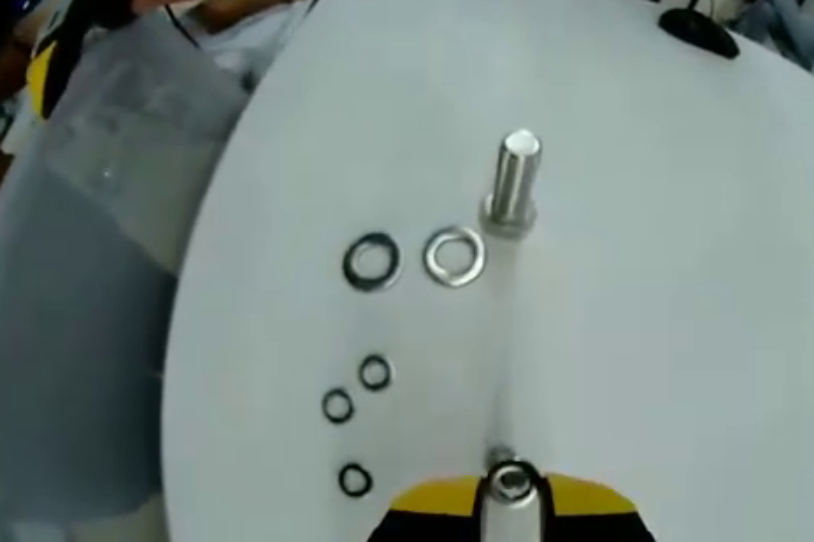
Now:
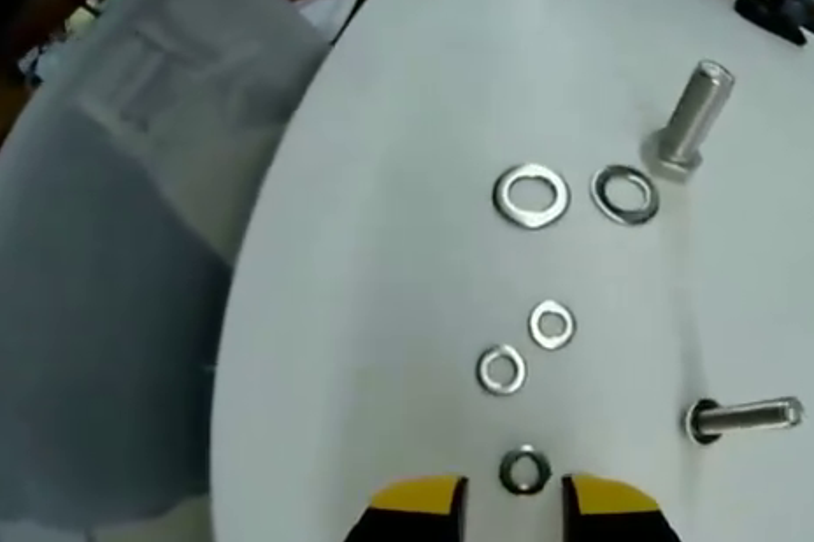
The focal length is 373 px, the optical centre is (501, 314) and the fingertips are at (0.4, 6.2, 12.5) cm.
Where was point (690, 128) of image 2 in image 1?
[512, 195]
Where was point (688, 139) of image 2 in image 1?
[513, 203]
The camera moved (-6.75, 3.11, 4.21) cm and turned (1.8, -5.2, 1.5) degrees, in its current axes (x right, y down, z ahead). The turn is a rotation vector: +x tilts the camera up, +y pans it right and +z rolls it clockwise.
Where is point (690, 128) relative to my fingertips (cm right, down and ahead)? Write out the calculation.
Same point in image 1: (512, 195)
Lens distortion: too large to triangulate
Depth by eye ≈ 14.1 cm
Right of the camera ≈ 8.8 cm
Down from the camera ≈ -8.6 cm
Offset = (right, down, depth) - fingertips = (8.8, -8.6, 14.1) - (0.4, 6.2, 12.5) = (8.4, -14.8, 1.6) cm
Between the fingers? no
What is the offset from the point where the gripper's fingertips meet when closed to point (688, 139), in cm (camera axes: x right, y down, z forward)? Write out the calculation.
Same point in image 1: (513, 203)
Lens distortion: too large to triangulate
Depth by eye ≈ 14.7 cm
Right of the camera ≈ 8.9 cm
Down from the camera ≈ -8.3 cm
Offset = (right, down, depth) - fingertips = (8.9, -8.3, 14.7) - (0.4, 6.2, 12.5) = (8.5, -14.5, 2.2) cm
Between the fingers? no
